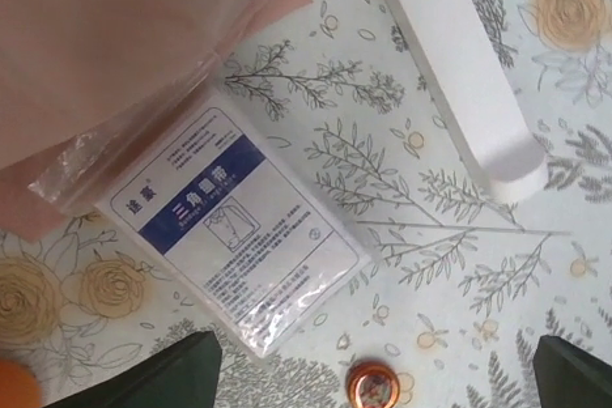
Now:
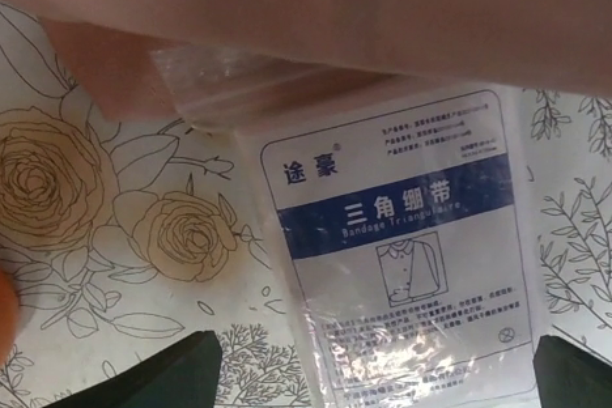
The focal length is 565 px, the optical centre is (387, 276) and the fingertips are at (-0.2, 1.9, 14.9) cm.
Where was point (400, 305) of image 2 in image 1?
[238, 248]
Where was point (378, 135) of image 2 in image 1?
[166, 162]
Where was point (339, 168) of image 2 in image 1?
[156, 191]
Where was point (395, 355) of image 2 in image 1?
[256, 280]
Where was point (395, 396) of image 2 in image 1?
[274, 307]
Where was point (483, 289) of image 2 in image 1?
[281, 214]
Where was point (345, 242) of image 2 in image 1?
[184, 229]
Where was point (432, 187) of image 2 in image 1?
[213, 174]
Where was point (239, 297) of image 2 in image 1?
[163, 308]
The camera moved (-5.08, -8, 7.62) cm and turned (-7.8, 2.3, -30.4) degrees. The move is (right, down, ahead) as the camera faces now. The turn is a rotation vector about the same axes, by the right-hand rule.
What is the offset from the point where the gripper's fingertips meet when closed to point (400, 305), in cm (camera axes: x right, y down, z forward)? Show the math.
Match in image 1: (238, 248)
Lens distortion: small
With the camera's turn undone = (238, 248) rotated by (7.8, -2.3, 30.4) degrees = (267, 92)
Disparity in y = 92 - 305 = -213 px
Pixels from centre = 92 - 276 = -184 px
Depth = (focal length * move down - pixels from centre * move ahead) / disparity = (565 * (-8) - (-184) * 7.62) / (-213) = (-4520 - (-1402.08)) / (-213) = -3117.92 / (-213) = 14.6 cm
Right of the camera = (x - centre x) * depth / focal length = (400 - 387) * 14.6 / 565 = 0.3 cm
Down from the camera = (y - centre y) * depth / focal length = (305 - 276) * 14.6 / 565 = 0.7 cm
Offset = (right, down, depth) - fingertips = (0.3, 0.7, 14.6) - (-0.2, 1.9, 14.9) = (0.5, -1.2, -0.3) cm
If I closed now, would that point be between the fingertips? maybe
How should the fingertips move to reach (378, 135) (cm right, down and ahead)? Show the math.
Match in image 1: (166, 162)
Lens distortion: small
With the camera's turn undone = (166, 162) rotated by (7.8, -2.3, 30.4) degrees = (244, -30)
Disparity in y = -30 - 135 = -165 px
Pixels from centre = -30 - 276 = -306 px
Depth = (focal length * move down - pixels from centre * move ahead) / disparity = (565 * (-8) - (-306) * 7.62) / (-165) = (-4520 - (-2331.72)) / (-165) = -2188.28 / (-165) = 13.3 cm
Right of the camera = (x - centre x) * depth / focal length = (378 - 387) * 13.3 / 565 = -0.2 cm
Down from the camera = (y - centre y) * depth / focal length = (135 - 276) * 13.3 / 565 = -3.3 cm
Offset = (right, down, depth) - fingertips = (-0.2, -3.3, 13.3) - (-0.2, 1.9, 14.9) = (0.0, -5.2, -1.6) cm
If I closed now, would that point be between the fingertips? no
